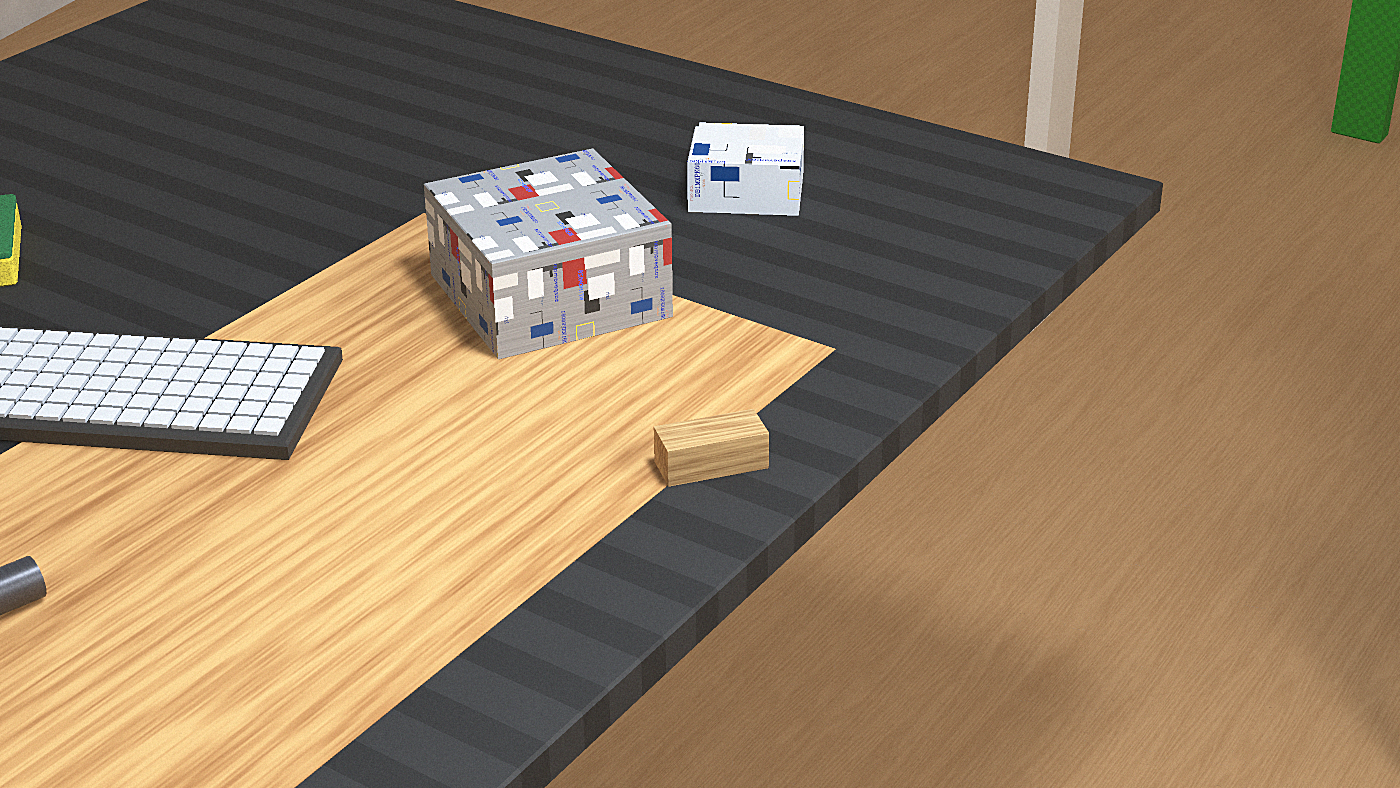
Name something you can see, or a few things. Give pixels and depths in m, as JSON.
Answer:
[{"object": "block", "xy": [711, 447], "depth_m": 1.348}]

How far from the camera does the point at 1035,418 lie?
9.962ft

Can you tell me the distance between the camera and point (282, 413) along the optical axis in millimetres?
1400

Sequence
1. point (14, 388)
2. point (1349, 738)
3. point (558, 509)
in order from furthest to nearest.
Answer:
point (1349, 738), point (14, 388), point (558, 509)

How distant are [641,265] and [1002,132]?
248.3 cm

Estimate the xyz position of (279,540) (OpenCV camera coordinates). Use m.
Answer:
(-0.264, 0.092, 1.305)

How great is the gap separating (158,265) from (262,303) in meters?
0.111

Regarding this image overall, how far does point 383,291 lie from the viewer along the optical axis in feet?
5.181

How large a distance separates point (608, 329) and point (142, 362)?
33.1 centimetres

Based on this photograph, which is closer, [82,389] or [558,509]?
[558,509]

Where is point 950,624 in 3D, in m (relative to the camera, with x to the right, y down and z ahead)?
(0.316, 0.291, 2.626)

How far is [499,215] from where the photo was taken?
4.961ft

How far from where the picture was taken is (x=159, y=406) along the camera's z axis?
1.409 metres

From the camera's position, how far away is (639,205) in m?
1.525

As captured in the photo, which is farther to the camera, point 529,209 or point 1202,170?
point 1202,170

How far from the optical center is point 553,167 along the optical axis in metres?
1.580

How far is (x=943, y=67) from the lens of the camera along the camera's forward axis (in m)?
4.147

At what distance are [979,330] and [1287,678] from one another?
1.196 m
